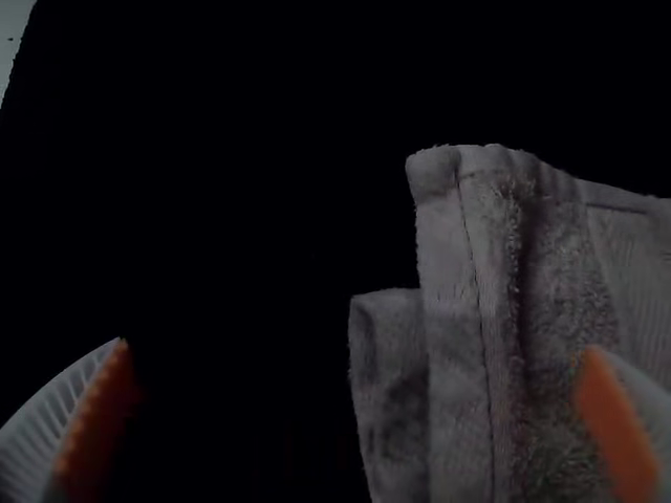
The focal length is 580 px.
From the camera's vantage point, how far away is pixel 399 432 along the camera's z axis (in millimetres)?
147

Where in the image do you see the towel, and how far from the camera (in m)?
[545,315], 0.158 m

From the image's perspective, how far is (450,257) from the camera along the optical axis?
153mm

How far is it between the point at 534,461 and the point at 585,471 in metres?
0.017

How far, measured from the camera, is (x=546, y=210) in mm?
165

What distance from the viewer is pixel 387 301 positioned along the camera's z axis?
0.153 meters

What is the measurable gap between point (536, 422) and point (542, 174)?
0.239 ft

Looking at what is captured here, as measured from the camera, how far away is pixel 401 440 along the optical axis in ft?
0.481

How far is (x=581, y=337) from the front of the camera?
0.158 metres

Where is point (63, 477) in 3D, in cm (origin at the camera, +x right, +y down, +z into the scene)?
(-4.9, 3.5, 7.6)

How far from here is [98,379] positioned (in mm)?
101

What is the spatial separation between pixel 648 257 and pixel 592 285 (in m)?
0.025

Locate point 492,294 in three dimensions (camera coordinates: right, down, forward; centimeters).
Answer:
(3.4, 0.9, 14.8)

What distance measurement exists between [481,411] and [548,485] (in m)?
0.033

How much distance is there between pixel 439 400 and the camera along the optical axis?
0.145 meters
